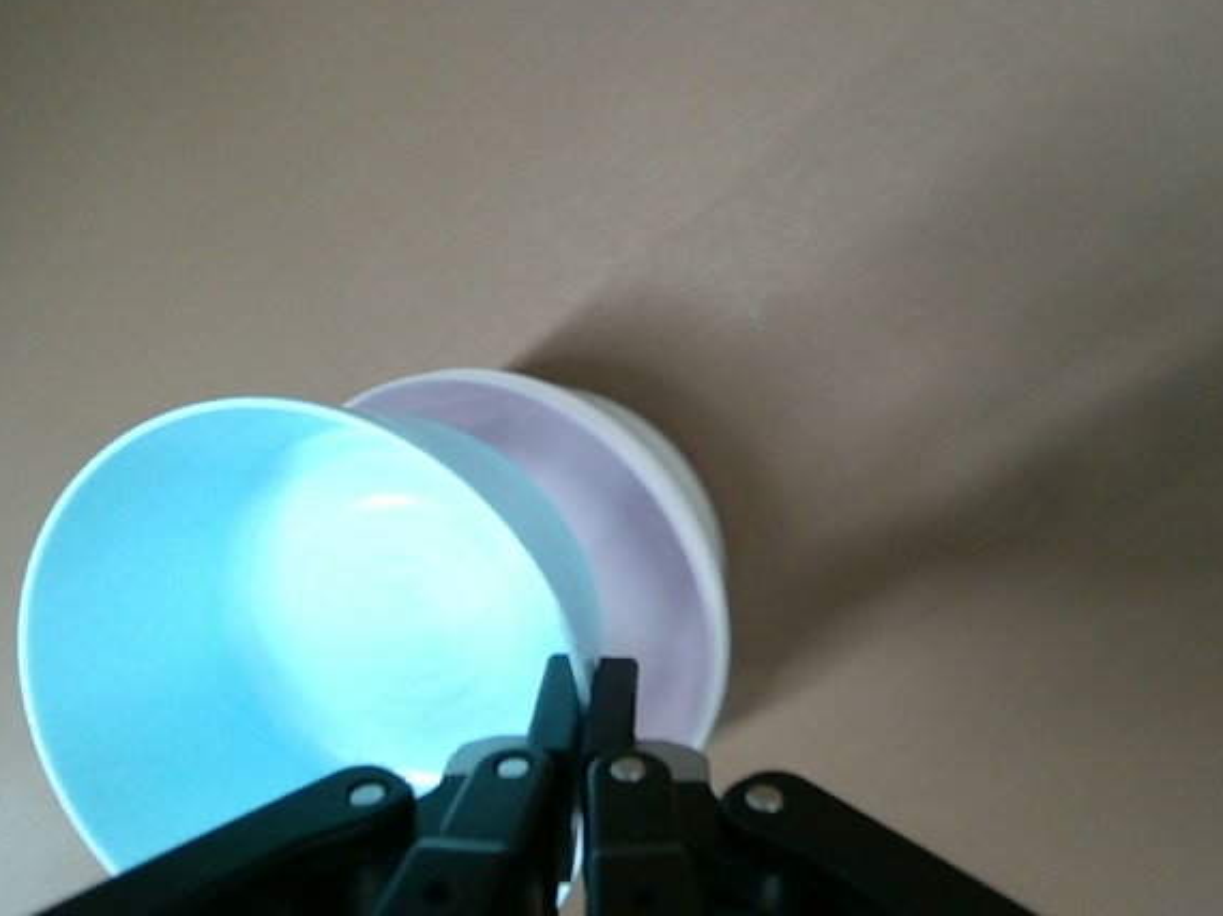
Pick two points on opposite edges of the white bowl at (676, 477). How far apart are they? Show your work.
True size ~ 10.7 cm
Edge pixels: (460, 369), (728, 667)
Size in pixels = sqrt((728 - 460)**2 + (667 - 369)**2) = 401 px
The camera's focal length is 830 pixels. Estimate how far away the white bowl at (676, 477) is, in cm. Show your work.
Depth = focal length * true size / size in pixels = 830 * 10.7 / 401 = 22.1 cm
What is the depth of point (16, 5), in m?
0.275
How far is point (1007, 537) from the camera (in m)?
0.198
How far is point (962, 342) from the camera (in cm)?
19.5
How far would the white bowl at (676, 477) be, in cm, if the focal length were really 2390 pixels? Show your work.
Depth = focal length * true size / size in pixels = 2390 * 10.7 / 401 = 63.8 cm
